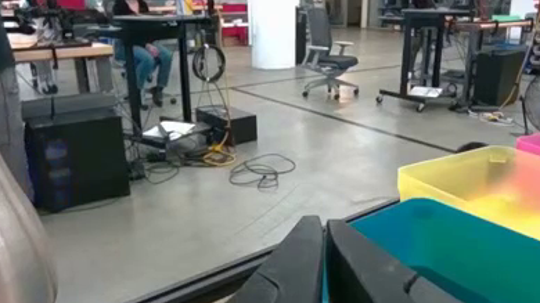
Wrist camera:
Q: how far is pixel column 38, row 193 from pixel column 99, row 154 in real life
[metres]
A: about 0.35 m
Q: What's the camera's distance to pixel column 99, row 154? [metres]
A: about 2.33 m
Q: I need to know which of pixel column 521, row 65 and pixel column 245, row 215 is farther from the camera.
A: pixel column 521, row 65
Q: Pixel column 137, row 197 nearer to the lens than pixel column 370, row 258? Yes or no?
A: no
